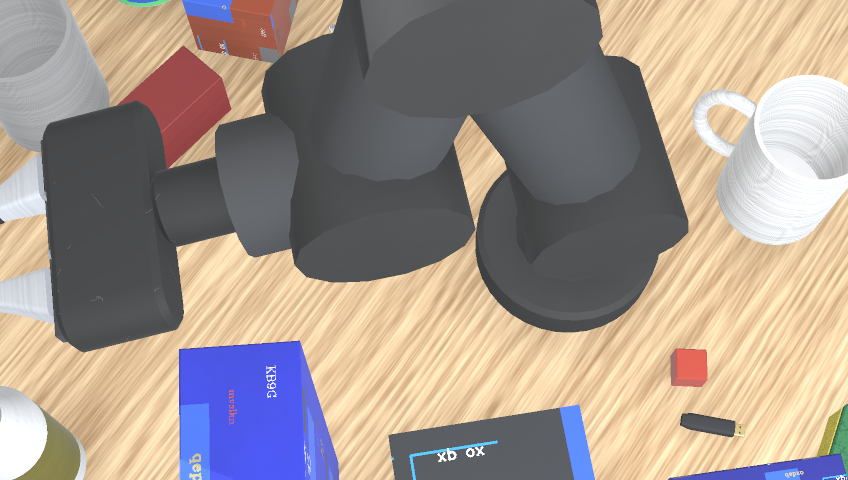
Let me know the depth of the plug at 712,425. I need it in inches. Roughly is fine. Use a full sentence.
The distance from the camera to the plug at 712,425 is 31 in.
Looking at this photo, what's the depth of the spot at pixel 243,216? I need it in inches. Roughly is fine. Use a full sentence.
The camera sees the spot at pixel 243,216 at a depth of 24 in.
What depth would a depth sensor at the camera report for the mug at 796,142? I need it in inches. Roughly is fine. Use a full sentence.
The photo places the mug at 796,142 at a depth of 34 in.
Estimate the camera's range to the block at 688,367. I need it in inches. Roughly is fine. Use a full sentence.
The camera sees the block at 688,367 at a depth of 32 in.
how far away is the spot at pixel 812,274 from the camera in this shot
I need it in inches. Roughly is fine. Use a full sentence.
The photo places the spot at pixel 812,274 at a depth of 33 in.
What distance separates the mug at 796,142 from the block at 688,367? I need it in inches. Roughly is fine. Use a full sentence.
The straight-line distance between the mug at 796,142 and the block at 688,367 is 7 in.
How far from the spot at pixel 9,458 is the plug at 712,425? I need it in inches. Roughly is fine. Use a full sentence.
A straight line from the plug at 712,425 to the spot at pixel 9,458 would be 17 in long.
Estimate the camera's range to the spot at pixel 835,111. I need it in inches. Roughly is fine. Use a full sentence.
The distance between the camera and the spot at pixel 835,111 comes out to 32 in.
